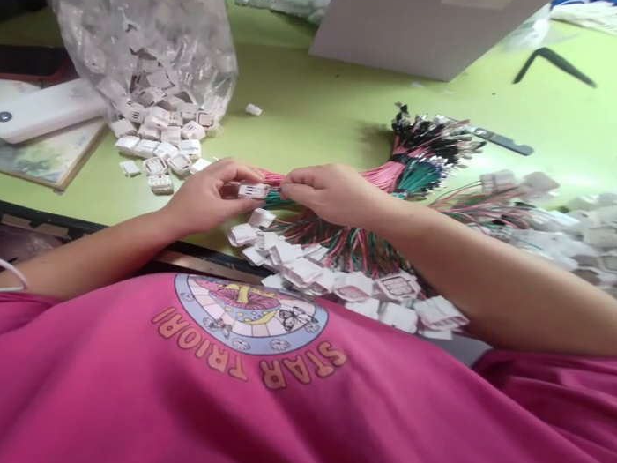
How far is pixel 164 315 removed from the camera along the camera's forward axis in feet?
0.588

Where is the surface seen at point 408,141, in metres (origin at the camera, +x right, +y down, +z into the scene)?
(0.123, -0.159, 0.424)

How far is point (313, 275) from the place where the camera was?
277mm

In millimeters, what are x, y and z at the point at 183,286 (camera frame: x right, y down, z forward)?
(-101, 62, 213)

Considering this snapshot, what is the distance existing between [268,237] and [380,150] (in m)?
0.264

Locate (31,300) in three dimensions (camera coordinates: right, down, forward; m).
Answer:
(-0.249, 0.087, 0.193)

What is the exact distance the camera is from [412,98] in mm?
494

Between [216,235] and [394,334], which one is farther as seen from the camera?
[216,235]

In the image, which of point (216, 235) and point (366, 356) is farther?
point (216, 235)

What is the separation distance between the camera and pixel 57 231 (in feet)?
0.900

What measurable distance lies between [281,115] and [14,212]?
419mm

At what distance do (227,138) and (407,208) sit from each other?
0.881 feet

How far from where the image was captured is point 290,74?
1.433ft

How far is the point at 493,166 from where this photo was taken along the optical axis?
50.5 centimetres

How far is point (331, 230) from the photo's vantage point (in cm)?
36.7

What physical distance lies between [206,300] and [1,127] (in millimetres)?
392

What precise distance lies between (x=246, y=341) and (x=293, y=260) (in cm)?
11.1

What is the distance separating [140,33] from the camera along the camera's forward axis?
0.301m

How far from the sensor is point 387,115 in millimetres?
471

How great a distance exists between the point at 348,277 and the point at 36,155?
0.431 m

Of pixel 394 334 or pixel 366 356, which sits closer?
pixel 366 356
